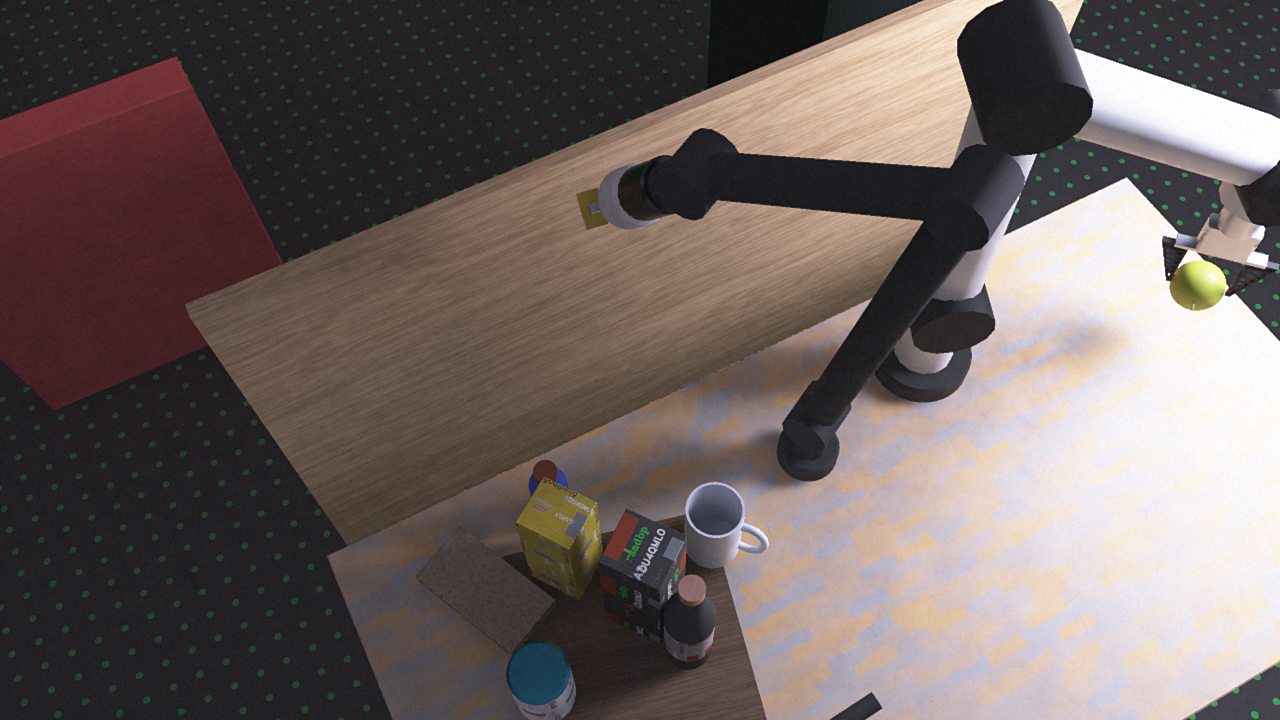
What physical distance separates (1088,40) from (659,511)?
7.566 ft

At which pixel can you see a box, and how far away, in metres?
(641, 573), 1.255 metres

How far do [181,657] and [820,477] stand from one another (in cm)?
151.5

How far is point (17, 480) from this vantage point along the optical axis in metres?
2.549

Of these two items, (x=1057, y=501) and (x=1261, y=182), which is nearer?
(x=1261, y=182)

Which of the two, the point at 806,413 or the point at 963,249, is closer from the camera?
the point at 963,249

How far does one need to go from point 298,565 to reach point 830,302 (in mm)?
1257

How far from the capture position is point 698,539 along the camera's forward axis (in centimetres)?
140.2

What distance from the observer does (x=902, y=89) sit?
1.673 metres

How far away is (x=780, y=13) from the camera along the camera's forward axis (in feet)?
7.581

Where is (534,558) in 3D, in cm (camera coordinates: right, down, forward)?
(-13.0, 24.4, 139.8)

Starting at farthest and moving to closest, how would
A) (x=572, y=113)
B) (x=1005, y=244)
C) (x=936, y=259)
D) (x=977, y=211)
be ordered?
(x=572, y=113) → (x=1005, y=244) → (x=936, y=259) → (x=977, y=211)

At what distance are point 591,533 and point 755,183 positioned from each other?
1.647 ft

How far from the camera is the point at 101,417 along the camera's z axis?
2.623m

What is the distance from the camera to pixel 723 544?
1403mm

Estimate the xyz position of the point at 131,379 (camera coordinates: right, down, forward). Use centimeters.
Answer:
(-119.4, 4.6, 267.1)

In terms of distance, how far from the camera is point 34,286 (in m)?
2.302

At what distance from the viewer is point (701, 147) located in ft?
3.650
